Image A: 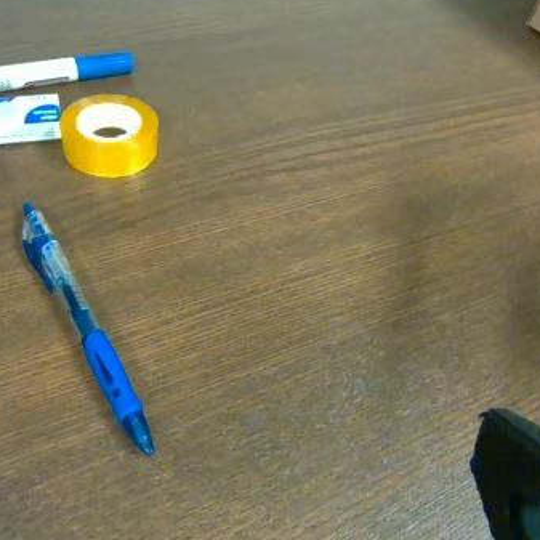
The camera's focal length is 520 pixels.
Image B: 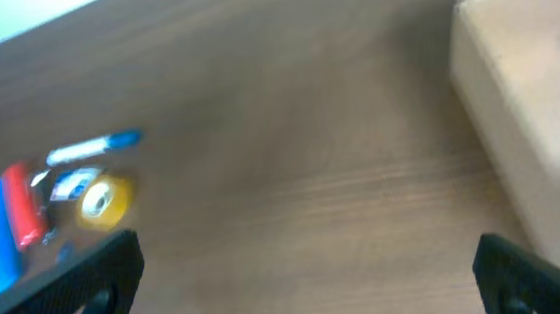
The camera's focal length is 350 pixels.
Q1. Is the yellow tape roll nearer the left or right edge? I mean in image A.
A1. left

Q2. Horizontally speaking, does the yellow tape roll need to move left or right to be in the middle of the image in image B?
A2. right

